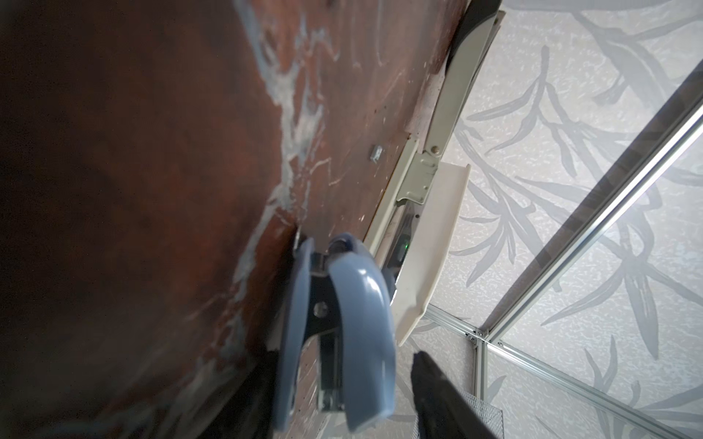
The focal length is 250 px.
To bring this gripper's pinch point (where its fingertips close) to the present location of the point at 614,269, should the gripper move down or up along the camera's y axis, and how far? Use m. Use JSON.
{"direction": "down", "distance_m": 0.058}

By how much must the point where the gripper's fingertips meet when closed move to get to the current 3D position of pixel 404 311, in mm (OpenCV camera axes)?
(66, 37, 164)

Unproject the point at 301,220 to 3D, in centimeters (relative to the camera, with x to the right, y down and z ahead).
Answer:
(-1.3, 0.0, 7.8)

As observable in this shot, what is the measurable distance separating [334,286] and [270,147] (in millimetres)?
41

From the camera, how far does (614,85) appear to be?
467 millimetres

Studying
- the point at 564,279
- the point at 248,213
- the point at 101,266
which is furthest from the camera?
the point at 564,279

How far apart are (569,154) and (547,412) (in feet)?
2.192

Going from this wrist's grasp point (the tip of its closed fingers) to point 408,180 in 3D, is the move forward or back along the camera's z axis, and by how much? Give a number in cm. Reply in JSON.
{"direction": "forward", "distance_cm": 10.0}

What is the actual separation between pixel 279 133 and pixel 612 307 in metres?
0.955

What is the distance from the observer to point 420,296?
0.241 meters

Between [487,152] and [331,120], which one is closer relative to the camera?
[331,120]

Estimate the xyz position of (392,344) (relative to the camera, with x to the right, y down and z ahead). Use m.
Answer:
(0.015, 0.035, 0.076)

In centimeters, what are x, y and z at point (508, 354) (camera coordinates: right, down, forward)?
(54.5, 41.0, 81.2)

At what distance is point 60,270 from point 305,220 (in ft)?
0.185

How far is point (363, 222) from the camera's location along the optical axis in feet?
0.536

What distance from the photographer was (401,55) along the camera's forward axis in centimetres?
10.7

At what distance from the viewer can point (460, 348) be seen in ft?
2.737

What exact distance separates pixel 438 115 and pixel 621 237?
68.2cm

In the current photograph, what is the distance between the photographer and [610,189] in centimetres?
53.9

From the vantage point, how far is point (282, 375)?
0.070 metres

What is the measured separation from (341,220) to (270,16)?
3.30 inches

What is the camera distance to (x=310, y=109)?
6.0cm

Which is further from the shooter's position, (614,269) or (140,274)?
(614,269)

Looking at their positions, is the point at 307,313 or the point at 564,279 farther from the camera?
the point at 564,279

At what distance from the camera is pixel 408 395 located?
2.312 feet

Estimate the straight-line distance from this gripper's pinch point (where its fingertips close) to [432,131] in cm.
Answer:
17.1

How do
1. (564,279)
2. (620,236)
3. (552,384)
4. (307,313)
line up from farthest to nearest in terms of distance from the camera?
(552,384), (564,279), (620,236), (307,313)
